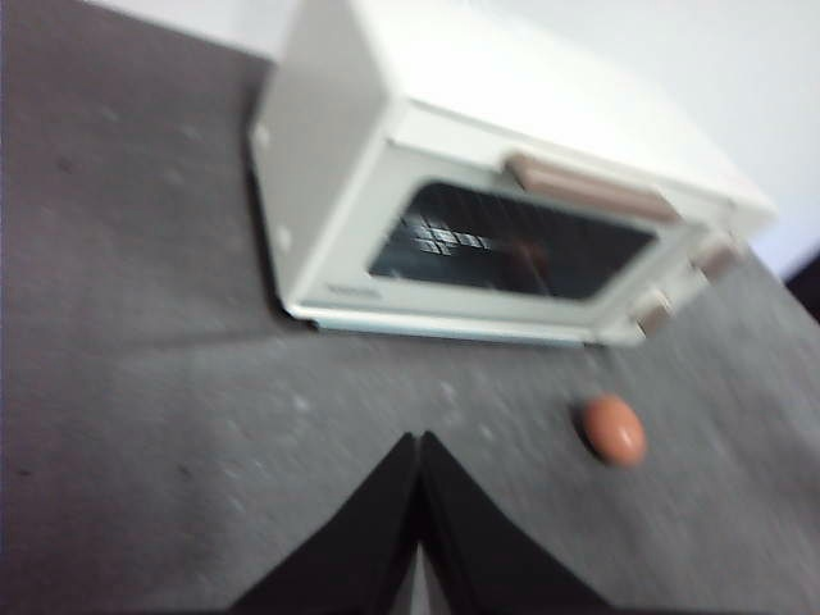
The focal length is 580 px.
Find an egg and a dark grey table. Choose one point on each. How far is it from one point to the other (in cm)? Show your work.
Egg: at (613, 429), depth ≈ 47.8 cm
Dark grey table: at (154, 424), depth ≈ 32.9 cm
Offset across the image ≈ 30.9 cm
Depth offset = 47.8 − 32.9 = 14.9 cm
Distance = √(offset across the image² + depth offset²) = √(30.9² + 14.9²) = 34.3 cm
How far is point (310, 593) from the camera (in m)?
0.070
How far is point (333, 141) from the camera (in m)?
0.340
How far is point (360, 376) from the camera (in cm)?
42.4
